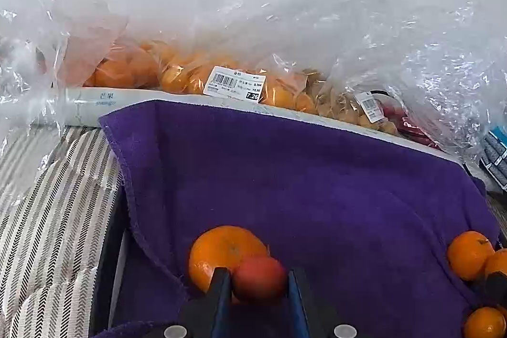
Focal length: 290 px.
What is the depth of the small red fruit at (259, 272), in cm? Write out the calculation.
Actual span: about 1.8 cm
Opposite edges: (259, 255), (259, 299)
Span in pixels = 299 - 255 = 44 px
Distance from the camera = focal length * actual span / span in pixels = 290 * 1.8 / 44 = 11.9 cm
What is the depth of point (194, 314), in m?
0.088
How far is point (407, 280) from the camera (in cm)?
18.7
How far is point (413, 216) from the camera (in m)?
0.232
